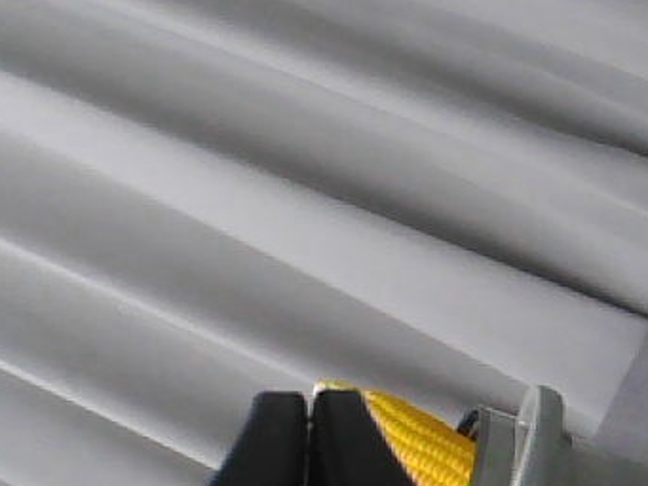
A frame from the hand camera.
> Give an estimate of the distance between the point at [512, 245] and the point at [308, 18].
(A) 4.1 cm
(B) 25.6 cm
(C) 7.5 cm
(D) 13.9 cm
(B)
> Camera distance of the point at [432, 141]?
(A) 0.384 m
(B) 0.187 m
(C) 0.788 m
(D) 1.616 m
(C)
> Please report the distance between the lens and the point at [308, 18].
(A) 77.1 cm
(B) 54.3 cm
(A)
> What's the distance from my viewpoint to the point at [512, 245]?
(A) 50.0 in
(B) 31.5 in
(B)
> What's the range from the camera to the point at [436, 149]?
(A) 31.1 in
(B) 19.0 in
(A)
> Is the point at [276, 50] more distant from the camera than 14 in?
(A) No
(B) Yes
(B)
